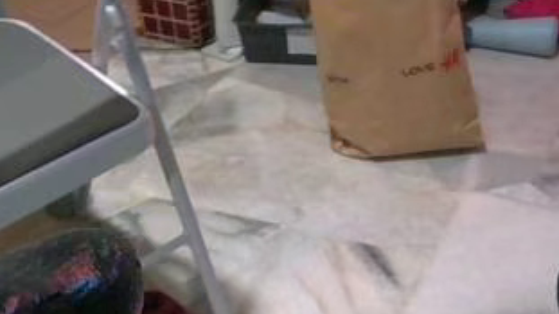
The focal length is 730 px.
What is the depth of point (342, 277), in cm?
109.7
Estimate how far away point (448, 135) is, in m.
1.260
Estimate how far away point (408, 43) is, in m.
1.184
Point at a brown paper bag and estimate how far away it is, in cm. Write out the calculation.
Pixel: (371, 81)
Endpoints: (319, 71), (462, 44)
Size in pixels = sqrt((462 - 319)**2 + (71 - 44)**2) = 146 px
True size ~ 24.4 cm
Distance from the camera = focal length * true size / size in pixels = 730 * 24.4 / 146 = 122.0 cm
